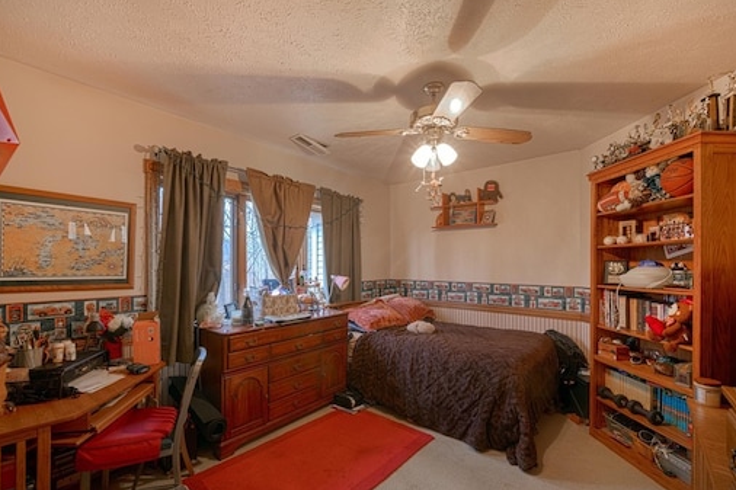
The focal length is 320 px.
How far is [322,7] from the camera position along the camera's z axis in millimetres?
1522

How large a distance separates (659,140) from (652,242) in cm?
64

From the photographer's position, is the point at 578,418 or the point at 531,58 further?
the point at 578,418

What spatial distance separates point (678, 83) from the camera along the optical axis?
2.20 meters

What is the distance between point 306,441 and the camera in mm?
2326

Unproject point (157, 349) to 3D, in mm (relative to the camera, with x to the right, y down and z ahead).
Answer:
(-1340, 677, 1984)

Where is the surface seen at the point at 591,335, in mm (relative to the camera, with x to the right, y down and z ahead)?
(1753, 728, 2553)

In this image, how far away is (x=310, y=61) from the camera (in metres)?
1.90

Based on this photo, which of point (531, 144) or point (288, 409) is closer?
point (288, 409)

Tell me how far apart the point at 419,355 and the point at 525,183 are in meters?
2.32

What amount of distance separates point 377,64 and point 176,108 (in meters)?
1.57

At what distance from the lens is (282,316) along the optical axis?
110 inches

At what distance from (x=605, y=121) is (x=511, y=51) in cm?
149

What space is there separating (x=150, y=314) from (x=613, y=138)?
13.1 feet

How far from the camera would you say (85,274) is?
6.64ft

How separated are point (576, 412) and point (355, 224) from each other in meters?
2.91

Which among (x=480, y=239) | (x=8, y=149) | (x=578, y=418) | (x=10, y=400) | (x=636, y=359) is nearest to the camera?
(x=8, y=149)

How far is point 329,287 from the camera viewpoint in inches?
147

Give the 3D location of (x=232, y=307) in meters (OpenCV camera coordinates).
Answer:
(-1.15, 0.54, 2.67)

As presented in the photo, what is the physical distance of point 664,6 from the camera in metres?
1.56

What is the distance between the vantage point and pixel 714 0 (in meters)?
1.53

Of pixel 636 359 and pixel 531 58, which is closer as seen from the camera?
pixel 531 58

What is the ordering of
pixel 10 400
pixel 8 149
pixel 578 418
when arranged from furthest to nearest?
pixel 578 418
pixel 10 400
pixel 8 149
